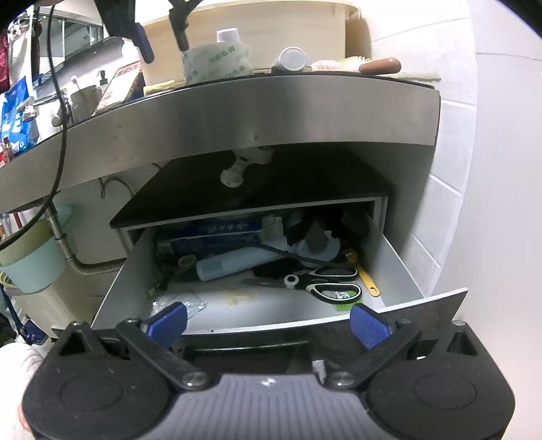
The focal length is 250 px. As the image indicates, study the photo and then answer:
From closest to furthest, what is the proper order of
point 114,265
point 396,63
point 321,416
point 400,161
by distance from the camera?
point 321,416, point 396,63, point 400,161, point 114,265

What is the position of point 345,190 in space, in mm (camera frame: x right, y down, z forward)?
(112, -82, 365)

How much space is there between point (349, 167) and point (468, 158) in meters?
0.262

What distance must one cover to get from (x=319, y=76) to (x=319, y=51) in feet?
0.751

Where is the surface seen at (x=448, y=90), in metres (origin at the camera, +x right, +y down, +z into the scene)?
(0.195, -0.169, 0.186)

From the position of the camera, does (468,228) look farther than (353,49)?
No

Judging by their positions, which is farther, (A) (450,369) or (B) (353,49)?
(B) (353,49)

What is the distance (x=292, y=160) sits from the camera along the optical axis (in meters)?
0.492

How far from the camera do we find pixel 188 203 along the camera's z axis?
37.4 centimetres

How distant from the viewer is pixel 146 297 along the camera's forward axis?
0.393 m

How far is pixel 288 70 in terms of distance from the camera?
22.4 centimetres

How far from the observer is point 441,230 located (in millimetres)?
259

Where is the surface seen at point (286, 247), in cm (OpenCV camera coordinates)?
(2.4, 0.6, 42.2)

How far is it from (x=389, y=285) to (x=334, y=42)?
0.417m

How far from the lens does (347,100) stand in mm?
211

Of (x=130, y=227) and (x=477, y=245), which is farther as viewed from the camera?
(x=130, y=227)

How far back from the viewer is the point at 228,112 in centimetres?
21.3

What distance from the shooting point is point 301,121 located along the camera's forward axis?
224mm

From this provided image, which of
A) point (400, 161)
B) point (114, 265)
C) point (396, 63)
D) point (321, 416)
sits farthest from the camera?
point (114, 265)

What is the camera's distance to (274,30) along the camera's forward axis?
30.8 centimetres

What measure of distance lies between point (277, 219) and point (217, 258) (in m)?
0.125

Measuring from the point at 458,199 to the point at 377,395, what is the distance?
0.866 ft

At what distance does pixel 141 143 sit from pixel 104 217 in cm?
74.2
